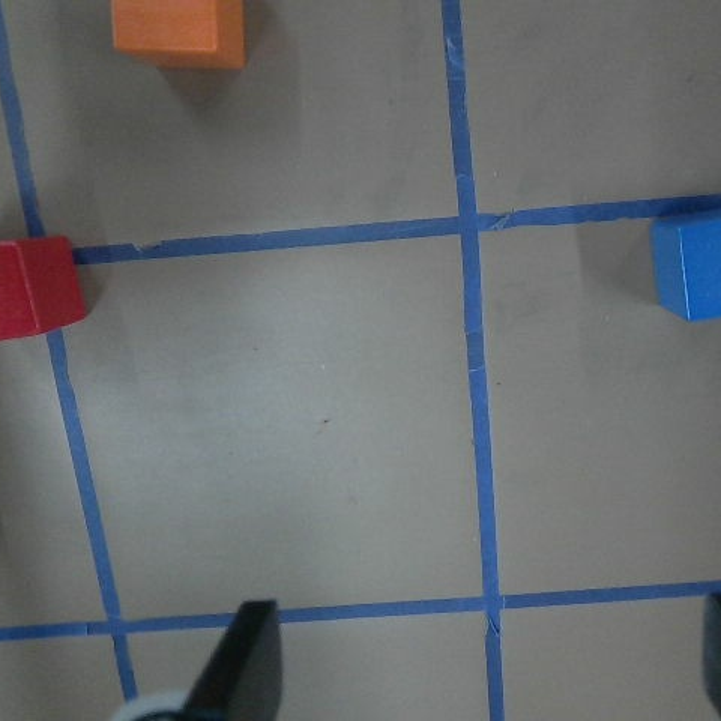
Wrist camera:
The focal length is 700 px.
1. As the camera sees it, are both 'the gripper isn't left of the red block at (33, 299)' and 'the red block at (33, 299) isn't right of the gripper' true?
Yes
2. Name the side of the blue block at (714, 259) where the red block at (33, 299) is, right or left.
Left
3. If the gripper must avoid moving toward the blue block at (714, 259), should it shift right or left in the camera image?
Left
